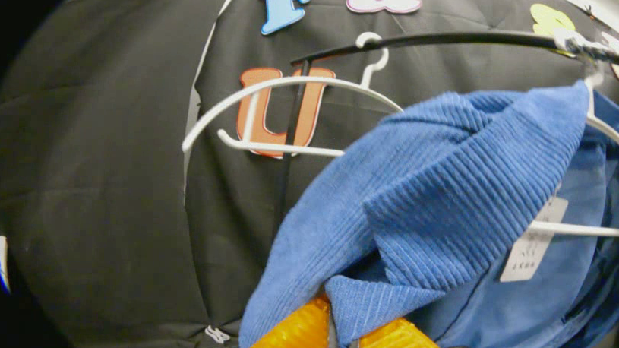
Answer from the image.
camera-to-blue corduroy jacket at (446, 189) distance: 7.7 cm
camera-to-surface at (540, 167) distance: 6.2 cm
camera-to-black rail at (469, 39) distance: 15.0 cm
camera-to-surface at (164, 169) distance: 67.7 cm
